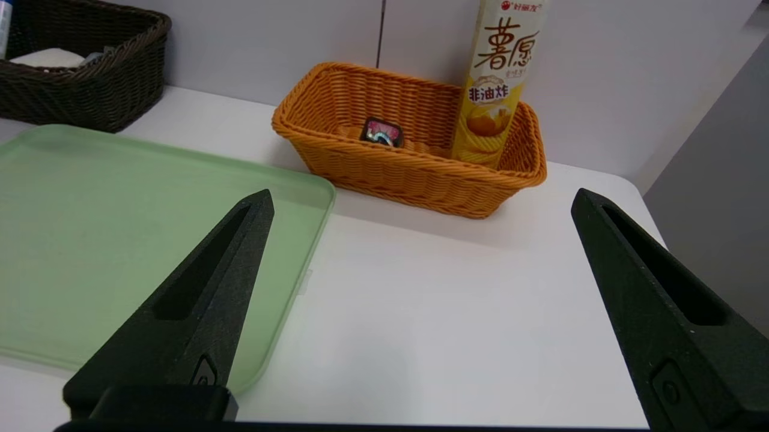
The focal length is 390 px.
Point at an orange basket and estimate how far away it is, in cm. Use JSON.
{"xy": [345, 93], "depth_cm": 54.0}
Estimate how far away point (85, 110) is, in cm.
44.7
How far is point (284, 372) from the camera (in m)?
0.302
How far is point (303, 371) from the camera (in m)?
0.304
